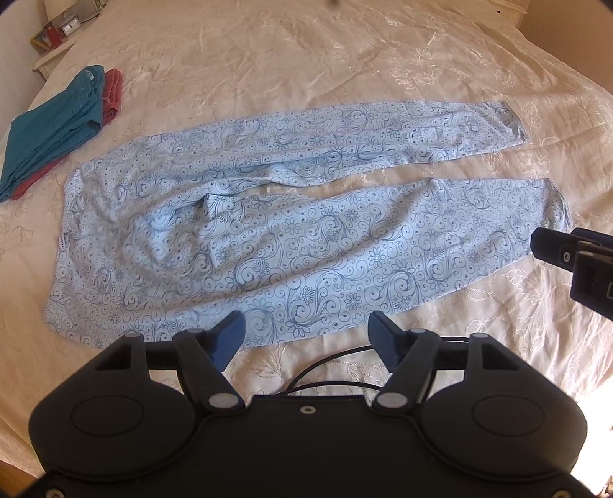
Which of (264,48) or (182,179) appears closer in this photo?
(182,179)

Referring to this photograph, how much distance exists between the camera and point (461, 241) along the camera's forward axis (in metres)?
0.303

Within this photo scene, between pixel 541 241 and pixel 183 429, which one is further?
pixel 541 241

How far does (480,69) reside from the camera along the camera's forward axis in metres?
0.437

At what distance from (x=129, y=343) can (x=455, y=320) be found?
0.974 feet

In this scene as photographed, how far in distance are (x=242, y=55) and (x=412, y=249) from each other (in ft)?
1.519

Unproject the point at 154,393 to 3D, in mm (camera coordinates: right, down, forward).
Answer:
(-38, 35, 57)

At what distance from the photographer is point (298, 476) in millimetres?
40

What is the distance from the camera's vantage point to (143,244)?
303mm

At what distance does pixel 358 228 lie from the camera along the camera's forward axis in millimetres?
311

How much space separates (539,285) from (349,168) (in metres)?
0.297

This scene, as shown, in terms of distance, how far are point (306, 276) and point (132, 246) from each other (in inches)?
8.59

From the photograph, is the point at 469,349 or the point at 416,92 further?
the point at 416,92

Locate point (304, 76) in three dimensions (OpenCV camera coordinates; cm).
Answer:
(-0.7, -29.1, 41.3)

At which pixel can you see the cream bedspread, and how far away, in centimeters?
(307, 50), 44.5 centimeters

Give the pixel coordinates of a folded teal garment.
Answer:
(54,126)

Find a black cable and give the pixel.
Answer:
[330,384]

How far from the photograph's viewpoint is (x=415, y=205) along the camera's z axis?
31.7cm

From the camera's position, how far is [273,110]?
384 millimetres

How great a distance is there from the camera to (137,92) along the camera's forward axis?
42.3 cm
